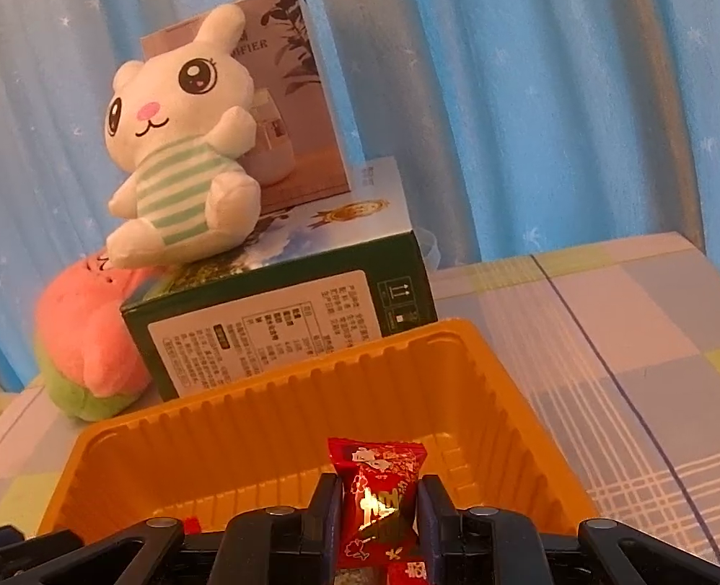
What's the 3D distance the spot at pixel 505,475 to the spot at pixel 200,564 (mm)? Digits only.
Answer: 199
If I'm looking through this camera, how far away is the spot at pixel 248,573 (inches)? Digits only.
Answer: 3
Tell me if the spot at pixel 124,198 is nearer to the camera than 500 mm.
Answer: yes
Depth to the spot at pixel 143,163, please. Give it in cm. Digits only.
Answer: 35
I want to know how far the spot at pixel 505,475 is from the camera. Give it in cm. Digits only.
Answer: 25
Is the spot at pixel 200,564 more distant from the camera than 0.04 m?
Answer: yes
